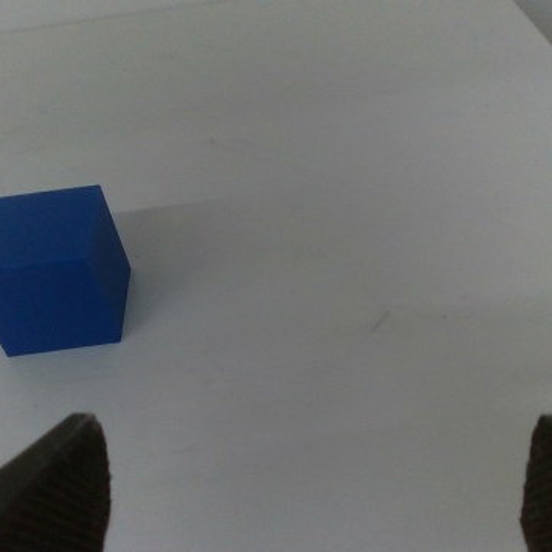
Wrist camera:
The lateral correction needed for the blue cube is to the left.
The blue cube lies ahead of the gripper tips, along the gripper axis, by 159 mm.
